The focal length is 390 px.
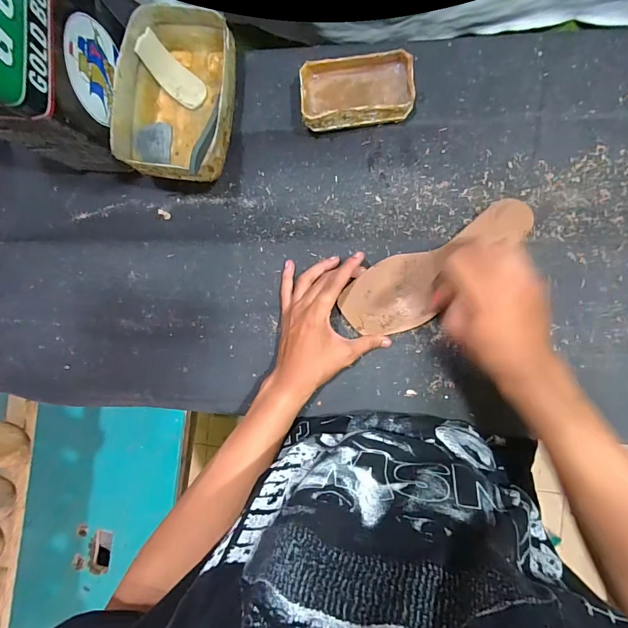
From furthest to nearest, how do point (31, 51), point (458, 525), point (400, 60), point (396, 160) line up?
point (396, 160) > point (400, 60) > point (31, 51) > point (458, 525)

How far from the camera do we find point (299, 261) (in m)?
0.491

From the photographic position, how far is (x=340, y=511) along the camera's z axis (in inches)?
10.95

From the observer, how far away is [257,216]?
0.525 metres

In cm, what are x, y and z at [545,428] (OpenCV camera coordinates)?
(19.8, 9.8, 33.7)

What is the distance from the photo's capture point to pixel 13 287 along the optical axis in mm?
549

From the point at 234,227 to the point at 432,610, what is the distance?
447 millimetres

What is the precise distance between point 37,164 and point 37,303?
194 millimetres

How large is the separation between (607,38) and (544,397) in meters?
0.432

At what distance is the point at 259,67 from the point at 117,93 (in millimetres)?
173

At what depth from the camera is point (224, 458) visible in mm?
405

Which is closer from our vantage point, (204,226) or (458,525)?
(458,525)

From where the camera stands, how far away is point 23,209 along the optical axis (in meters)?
0.560

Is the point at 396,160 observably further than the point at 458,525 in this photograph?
Yes

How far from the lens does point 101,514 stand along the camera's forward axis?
0.833m

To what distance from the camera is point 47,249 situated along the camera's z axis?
55.7cm

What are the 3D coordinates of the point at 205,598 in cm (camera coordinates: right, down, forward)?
(-6.4, 16.7, 23.0)

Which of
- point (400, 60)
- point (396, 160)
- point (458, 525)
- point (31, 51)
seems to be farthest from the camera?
point (396, 160)

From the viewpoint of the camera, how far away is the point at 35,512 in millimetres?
823

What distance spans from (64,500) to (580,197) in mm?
1081

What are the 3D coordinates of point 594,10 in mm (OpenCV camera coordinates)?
(496, -536, 695)

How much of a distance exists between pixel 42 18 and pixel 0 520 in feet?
2.049
